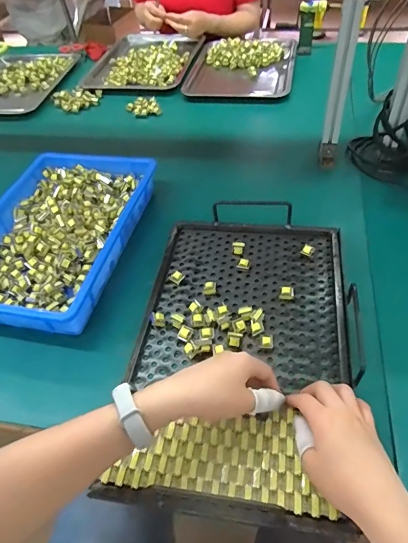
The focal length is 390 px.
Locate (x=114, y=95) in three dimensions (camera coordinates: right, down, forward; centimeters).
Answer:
(-23.4, -46.2, 101.6)

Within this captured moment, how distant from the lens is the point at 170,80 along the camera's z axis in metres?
1.031

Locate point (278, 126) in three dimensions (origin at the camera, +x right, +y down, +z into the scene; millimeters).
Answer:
(182, -357, 939)

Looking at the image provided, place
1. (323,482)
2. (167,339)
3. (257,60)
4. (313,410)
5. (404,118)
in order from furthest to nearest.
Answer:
(257,60) > (404,118) > (167,339) > (313,410) > (323,482)

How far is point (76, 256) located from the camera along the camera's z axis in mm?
622

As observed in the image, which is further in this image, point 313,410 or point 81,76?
point 81,76

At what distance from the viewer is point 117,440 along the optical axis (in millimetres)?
355

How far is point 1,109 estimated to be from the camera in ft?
3.471

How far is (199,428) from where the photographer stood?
0.439 meters

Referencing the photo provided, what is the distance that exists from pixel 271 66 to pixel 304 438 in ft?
3.372

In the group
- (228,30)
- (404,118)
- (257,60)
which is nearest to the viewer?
(404,118)

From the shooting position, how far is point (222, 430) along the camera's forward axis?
0.437 meters

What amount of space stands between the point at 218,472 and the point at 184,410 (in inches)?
3.73

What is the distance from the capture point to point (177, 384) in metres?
0.373

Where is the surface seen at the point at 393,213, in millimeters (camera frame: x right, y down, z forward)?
(330, -101, 663)

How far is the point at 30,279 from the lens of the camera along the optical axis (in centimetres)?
61.3

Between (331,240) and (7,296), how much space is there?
0.509 metres

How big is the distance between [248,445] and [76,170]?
584 millimetres

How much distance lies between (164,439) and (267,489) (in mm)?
120

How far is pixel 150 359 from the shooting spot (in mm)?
521

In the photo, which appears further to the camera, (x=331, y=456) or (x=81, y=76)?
(x=81, y=76)

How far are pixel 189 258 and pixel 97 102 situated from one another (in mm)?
608

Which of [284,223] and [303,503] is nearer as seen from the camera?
[303,503]
